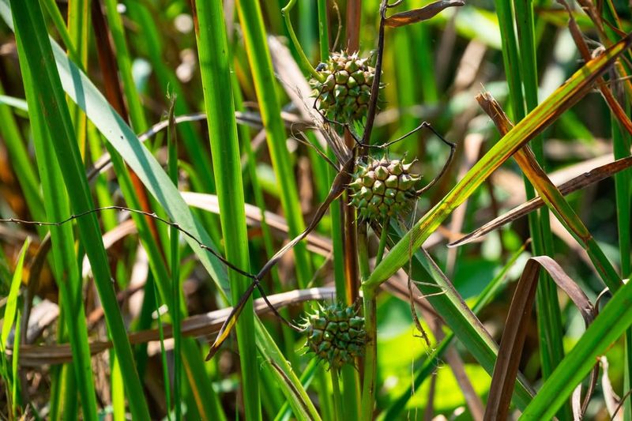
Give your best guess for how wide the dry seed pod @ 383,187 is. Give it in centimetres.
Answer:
2.0 centimetres
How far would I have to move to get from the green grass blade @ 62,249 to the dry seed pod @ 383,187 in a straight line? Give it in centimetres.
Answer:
12.4 centimetres
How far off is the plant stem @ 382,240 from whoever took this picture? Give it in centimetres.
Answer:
29.6 centimetres
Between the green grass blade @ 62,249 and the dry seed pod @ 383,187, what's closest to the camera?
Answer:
The dry seed pod
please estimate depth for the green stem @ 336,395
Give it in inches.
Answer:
12.5 inches
